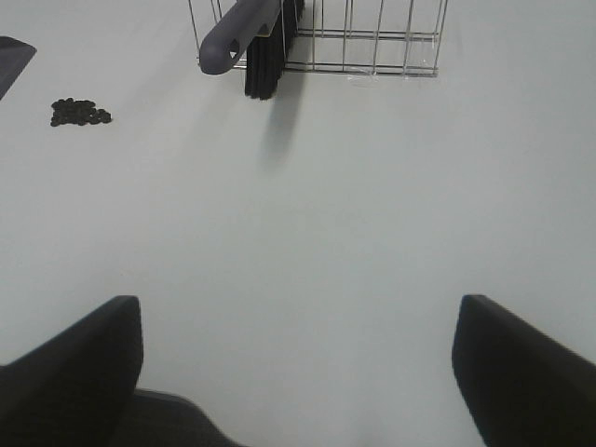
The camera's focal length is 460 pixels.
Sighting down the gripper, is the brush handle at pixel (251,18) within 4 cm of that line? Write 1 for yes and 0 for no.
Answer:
0
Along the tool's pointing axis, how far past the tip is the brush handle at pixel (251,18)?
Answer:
About 37.0 cm.
